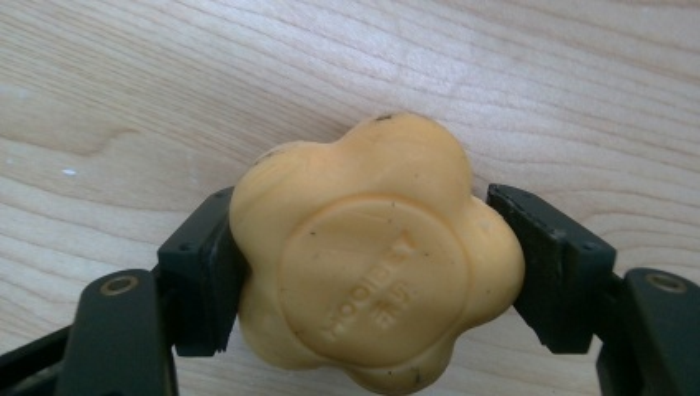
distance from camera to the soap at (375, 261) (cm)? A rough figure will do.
6 centimeters
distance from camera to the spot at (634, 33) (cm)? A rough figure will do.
10 centimeters
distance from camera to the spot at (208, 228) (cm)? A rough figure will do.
7 centimeters
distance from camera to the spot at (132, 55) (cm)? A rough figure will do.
10 centimeters
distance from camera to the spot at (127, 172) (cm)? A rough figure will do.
11 centimeters
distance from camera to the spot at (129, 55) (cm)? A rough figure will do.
10 centimeters
